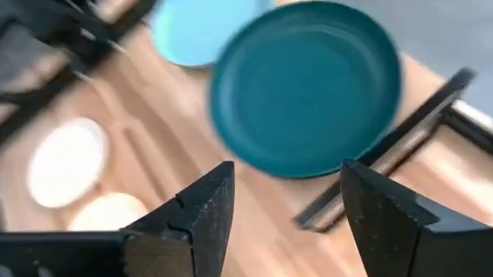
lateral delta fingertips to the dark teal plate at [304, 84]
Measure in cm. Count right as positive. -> +3.8
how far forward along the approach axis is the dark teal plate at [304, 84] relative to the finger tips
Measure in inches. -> 8.5
